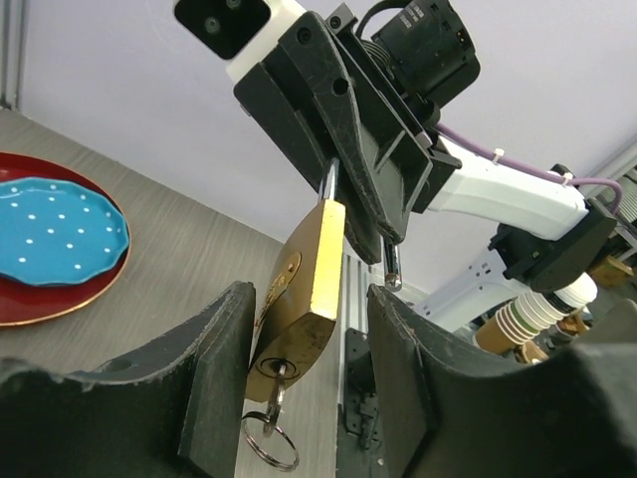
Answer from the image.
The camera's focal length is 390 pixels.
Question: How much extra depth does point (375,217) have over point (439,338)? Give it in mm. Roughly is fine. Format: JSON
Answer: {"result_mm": 76}

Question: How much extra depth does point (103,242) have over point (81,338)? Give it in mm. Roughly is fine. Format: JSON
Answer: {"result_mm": 91}

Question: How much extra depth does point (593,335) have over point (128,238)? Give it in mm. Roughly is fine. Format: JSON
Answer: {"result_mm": 1376}

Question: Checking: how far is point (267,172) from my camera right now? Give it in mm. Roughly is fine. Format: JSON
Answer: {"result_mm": 784}

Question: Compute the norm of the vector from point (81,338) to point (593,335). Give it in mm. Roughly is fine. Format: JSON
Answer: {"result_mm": 2291}

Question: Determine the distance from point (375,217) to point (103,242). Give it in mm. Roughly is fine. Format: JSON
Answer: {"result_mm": 550}

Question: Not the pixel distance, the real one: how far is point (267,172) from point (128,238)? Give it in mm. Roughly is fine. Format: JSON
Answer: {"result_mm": 295}

